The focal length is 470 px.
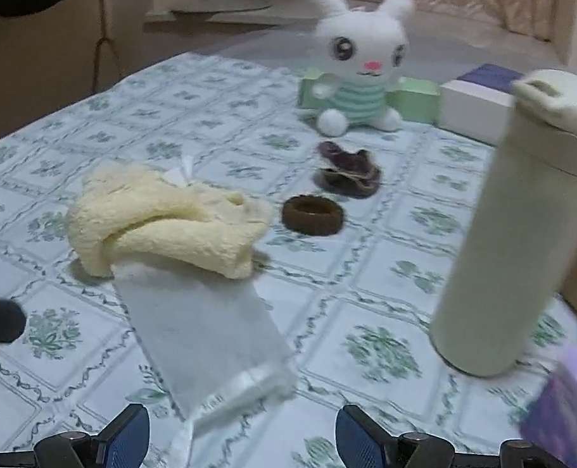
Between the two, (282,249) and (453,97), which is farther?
(453,97)

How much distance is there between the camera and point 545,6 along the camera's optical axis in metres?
1.56

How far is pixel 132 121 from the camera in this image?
1.903ft

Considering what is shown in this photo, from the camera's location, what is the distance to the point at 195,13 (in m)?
1.55

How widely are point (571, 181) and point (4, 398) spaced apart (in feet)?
1.08

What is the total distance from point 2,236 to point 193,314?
8.31 inches

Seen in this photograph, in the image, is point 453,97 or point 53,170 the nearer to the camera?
point 53,170

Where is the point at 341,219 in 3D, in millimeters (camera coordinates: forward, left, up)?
(384, -43, 12)

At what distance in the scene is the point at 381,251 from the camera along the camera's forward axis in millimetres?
369

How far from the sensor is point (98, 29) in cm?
150.1

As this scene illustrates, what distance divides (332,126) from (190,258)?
0.31 m

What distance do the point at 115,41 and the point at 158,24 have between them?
173 millimetres

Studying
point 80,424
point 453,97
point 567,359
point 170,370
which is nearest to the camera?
point 567,359

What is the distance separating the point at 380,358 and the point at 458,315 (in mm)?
55

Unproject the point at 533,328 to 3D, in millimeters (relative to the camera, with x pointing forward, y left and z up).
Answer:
(253, -148, -51)

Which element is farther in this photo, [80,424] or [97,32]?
[97,32]

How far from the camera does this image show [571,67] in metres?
1.12

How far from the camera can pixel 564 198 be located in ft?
0.66

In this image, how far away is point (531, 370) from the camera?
0.904 feet

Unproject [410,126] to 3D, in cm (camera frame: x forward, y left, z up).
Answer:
(60.6, -16.2, 14.5)

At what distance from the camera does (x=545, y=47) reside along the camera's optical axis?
4.753 feet

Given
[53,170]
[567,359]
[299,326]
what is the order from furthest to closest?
[53,170], [299,326], [567,359]

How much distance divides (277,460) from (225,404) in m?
0.04
